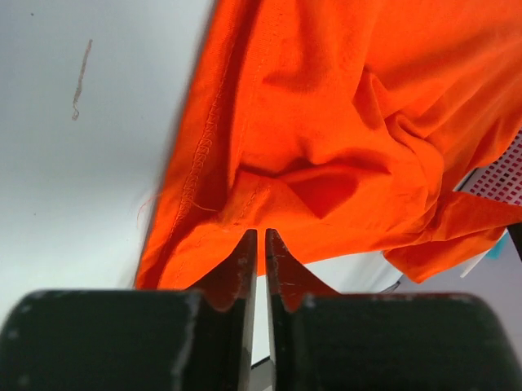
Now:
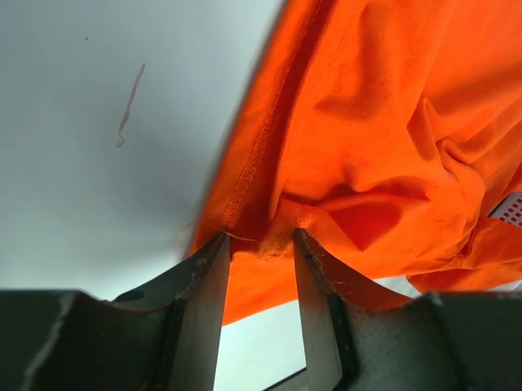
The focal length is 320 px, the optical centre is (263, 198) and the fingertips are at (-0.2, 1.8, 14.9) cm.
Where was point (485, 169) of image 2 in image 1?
[443, 143]
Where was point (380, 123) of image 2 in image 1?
[325, 95]
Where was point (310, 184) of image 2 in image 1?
[268, 157]
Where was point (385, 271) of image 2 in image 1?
[357, 246]
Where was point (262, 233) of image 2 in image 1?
[222, 203]
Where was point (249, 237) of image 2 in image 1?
[210, 207]
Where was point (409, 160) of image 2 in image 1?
[359, 133]
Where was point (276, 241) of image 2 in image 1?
[237, 211]
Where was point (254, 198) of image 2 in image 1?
[211, 169]
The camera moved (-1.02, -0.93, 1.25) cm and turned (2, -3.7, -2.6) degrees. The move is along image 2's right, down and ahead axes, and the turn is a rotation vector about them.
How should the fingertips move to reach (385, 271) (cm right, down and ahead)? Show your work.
In image 1: (357, 246)
Lens distortion: small
Corrected for the turn = (357, 246) rotated by (-2, 3.7, 2.6) degrees = (378, 263)
Disparity in y = 263 − 271 = -8 px, too small to triangulate
Depth ≈ 26.8 cm
Right of the camera = (x − centre x) × depth / focal length = (385 − 263) × 26.8 / 320 = 10.2 cm
Down from the camera = (y − centre y) × depth / focal length = (271 − 198) × 26.8 / 320 = 6.1 cm
Offset = (right, down, depth) − fingertips = (10.2, 6.1, 26.8) − (-0.2, 1.8, 14.9) = (10.4, 4.3, 11.9) cm
Between the fingers? no
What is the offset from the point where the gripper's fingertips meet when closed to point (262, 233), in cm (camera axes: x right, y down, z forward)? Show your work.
In image 1: (222, 203)
Lens distortion: small
Corrected for the turn = (222, 203) rotated by (-2, 3.7, 2.6) degrees = (242, 213)
Disparity in x = 242 − 262 = -20 px
Pixels from centre = 242 − 263 = -21 px
Depth = (focal length × move right − pixels from centre × move ahead) / disparity = (320 × (-1.02) − (-21) × 1.25) / (-20) = (-326.4 − (-26.25)) / (-20) = -300.15 / (-20) = 15.0 cm
Right of the camera = (x − centre x) × depth / focal length = (262 − 263) × 15.0 / 320 = 0.0 cm
Down from the camera = (y − centre y) × depth / focal length = (233 − 198) × 15.0 / 320 = 1.6 cm
Offset = (right, down, depth) − fingertips = (0.0, 1.6, 15.0) − (-0.2, 1.8, 14.9) = (0.2, -0.2, 0.1) cm
Between the fingers? yes
